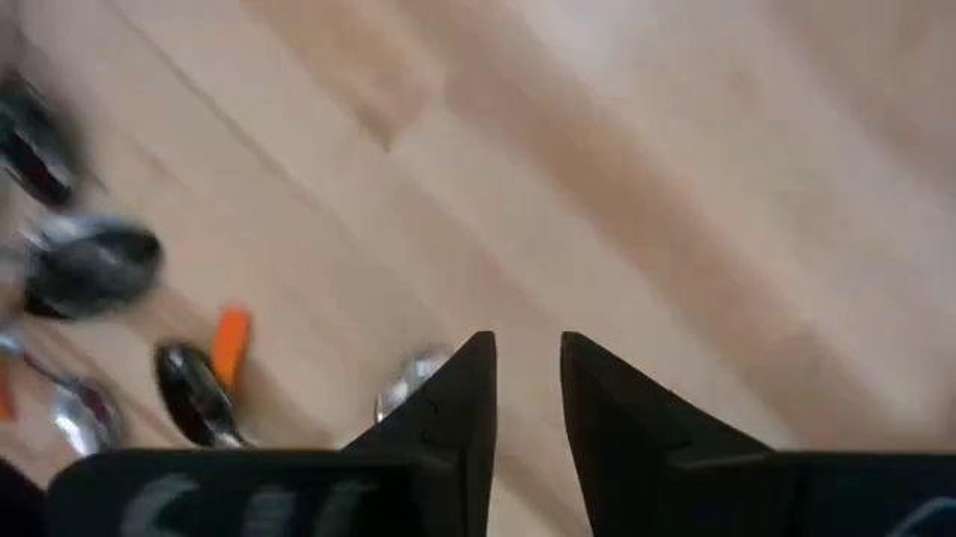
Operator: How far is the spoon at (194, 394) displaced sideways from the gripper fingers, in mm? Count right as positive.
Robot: -168
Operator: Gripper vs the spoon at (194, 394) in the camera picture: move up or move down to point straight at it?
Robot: down
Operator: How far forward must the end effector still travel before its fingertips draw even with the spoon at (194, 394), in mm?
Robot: 125
